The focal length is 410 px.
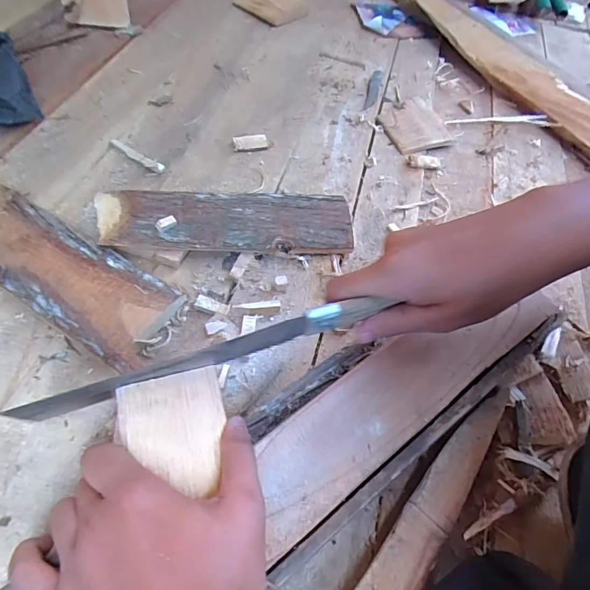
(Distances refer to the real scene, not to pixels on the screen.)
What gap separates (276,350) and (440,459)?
150 millimetres

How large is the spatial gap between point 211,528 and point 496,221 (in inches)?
8.82

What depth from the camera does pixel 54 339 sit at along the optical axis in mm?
349

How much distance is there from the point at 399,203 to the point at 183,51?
0.47 metres

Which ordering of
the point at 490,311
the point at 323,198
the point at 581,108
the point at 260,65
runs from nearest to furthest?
the point at 490,311 < the point at 323,198 < the point at 581,108 < the point at 260,65

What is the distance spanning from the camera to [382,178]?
49.3 centimetres

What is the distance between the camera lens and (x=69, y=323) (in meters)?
0.34

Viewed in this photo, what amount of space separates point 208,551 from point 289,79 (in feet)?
1.96

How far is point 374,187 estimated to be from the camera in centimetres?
48.6

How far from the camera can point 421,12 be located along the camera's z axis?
0.74 metres

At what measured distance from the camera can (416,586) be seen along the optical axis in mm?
251

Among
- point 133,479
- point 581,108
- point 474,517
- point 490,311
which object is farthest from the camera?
point 581,108

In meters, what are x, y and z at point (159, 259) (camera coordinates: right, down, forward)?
(-0.131, -0.035, 0.396)

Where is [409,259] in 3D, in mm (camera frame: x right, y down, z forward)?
(65, -20, 233)

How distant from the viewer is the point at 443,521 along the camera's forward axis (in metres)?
0.27

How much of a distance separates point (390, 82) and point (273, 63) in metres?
0.18

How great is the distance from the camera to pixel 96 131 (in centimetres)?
51.1

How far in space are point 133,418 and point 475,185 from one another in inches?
18.10

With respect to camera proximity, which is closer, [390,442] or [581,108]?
[390,442]

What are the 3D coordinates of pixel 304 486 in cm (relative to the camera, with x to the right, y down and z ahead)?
(0.6, 11.7, 25.0)

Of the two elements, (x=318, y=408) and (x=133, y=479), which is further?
(x=318, y=408)

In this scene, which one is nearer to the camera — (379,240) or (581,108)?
(379,240)

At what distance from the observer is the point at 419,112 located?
1.854 ft
